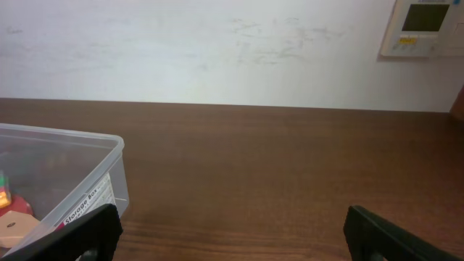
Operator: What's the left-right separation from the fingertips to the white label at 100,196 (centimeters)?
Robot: It comes to 13.5 cm left.
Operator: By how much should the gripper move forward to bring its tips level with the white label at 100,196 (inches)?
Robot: Looks like 4.7 in.
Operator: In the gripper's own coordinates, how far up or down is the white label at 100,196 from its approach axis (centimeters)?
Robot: It's 9.2 cm down.
